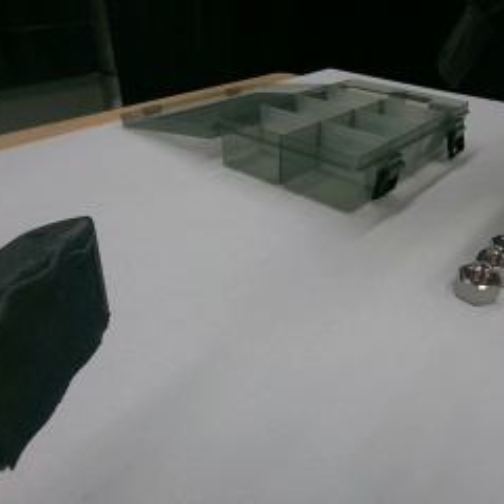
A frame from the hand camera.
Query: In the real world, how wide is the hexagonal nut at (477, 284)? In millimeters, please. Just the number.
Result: 22
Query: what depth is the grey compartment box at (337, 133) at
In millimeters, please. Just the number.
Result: 348
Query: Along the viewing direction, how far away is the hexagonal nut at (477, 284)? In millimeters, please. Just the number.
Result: 234
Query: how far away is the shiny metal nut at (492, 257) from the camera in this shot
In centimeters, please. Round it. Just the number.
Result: 25
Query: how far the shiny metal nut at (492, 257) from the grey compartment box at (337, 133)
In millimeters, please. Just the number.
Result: 154
